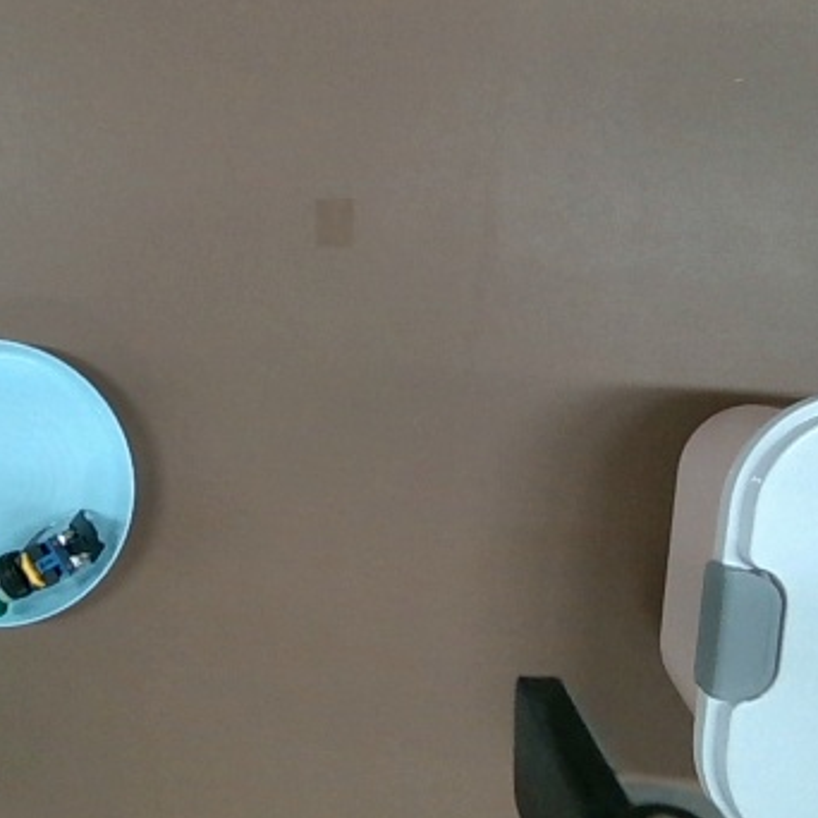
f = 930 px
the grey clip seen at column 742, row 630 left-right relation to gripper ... Right.
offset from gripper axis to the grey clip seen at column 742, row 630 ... 21.9 cm right, 9.6 cm down.
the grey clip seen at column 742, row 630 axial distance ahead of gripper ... 27.0 cm.
